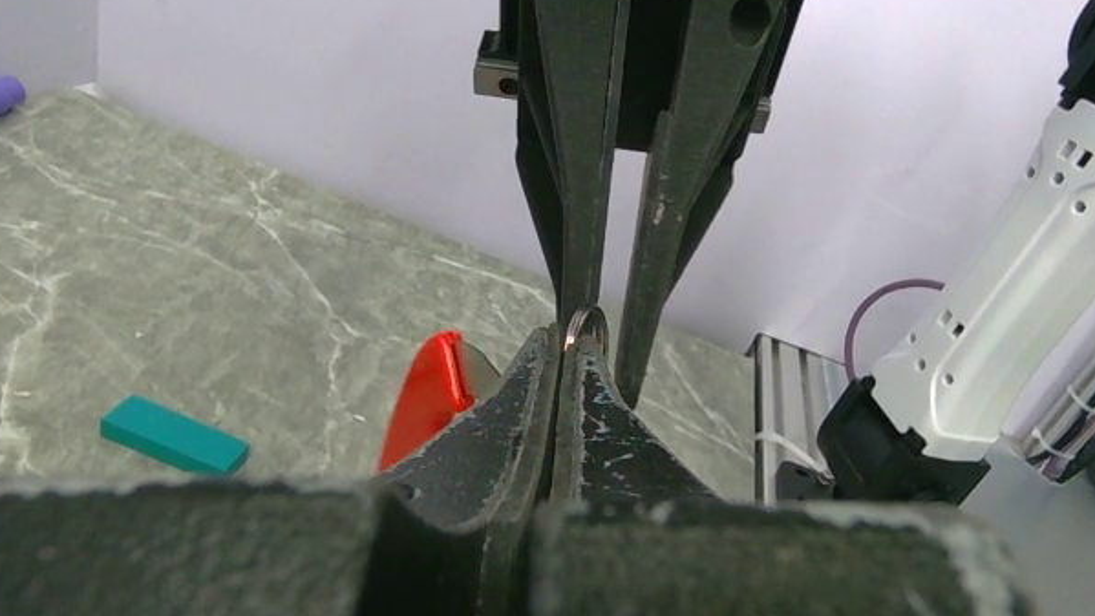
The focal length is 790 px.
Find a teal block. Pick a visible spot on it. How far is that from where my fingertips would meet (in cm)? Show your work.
Where the fingertips would meet: at (567, 348), depth ≈ 14.9 cm
Teal block: at (152, 428), depth ≈ 43.8 cm
Forward = object depth - fingertip depth = 43.8 - 14.9 = 28.9 cm
Right of the fingertips ≈ -24.4 cm
Down from the fingertips ≈ 7.9 cm
Straight-line distance = √(forward² + right² + down²) = √(28.9² + (-24.4)² + 7.9²) = 38.6 cm
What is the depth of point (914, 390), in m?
0.44
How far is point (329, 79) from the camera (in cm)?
74.3
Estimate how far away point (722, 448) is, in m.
0.62
